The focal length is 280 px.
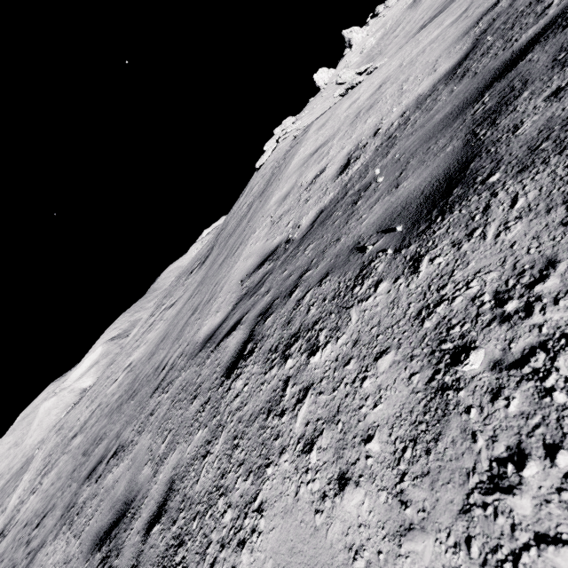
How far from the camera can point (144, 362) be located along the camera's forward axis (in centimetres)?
1234

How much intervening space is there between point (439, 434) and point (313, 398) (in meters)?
0.70

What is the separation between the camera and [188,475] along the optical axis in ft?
7.23

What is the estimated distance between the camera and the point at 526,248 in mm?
985

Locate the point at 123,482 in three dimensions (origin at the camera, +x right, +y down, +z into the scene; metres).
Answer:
(-2.12, 2.63, 3.76)

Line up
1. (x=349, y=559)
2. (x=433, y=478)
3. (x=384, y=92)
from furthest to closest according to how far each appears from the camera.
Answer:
1. (x=384, y=92)
2. (x=349, y=559)
3. (x=433, y=478)

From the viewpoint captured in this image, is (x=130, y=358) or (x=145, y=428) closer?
(x=145, y=428)

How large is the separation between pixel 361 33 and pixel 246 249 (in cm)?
4902

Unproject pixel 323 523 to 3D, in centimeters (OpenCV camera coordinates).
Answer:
(14, 86, 102)

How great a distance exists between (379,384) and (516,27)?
4193 mm

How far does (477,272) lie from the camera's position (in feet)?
3.59

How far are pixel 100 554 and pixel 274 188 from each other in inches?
351

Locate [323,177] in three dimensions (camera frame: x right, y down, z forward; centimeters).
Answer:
(82, -219, 587)

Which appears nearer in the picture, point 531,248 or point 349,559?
point 349,559

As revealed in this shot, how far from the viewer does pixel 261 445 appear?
1625 millimetres

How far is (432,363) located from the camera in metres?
1.03

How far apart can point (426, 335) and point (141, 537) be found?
8.94ft

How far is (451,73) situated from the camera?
13.7 ft

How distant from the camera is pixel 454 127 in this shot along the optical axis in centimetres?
234

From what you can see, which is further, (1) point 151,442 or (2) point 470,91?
(1) point 151,442

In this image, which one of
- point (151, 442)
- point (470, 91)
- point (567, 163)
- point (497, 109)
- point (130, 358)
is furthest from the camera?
point (130, 358)

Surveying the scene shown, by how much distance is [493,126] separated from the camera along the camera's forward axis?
5.78 feet

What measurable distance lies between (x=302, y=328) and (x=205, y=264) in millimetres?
18702
